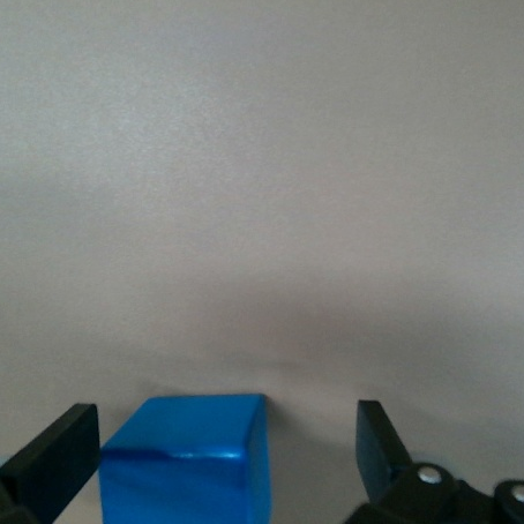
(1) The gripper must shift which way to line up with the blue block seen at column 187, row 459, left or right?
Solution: Hmm, left.
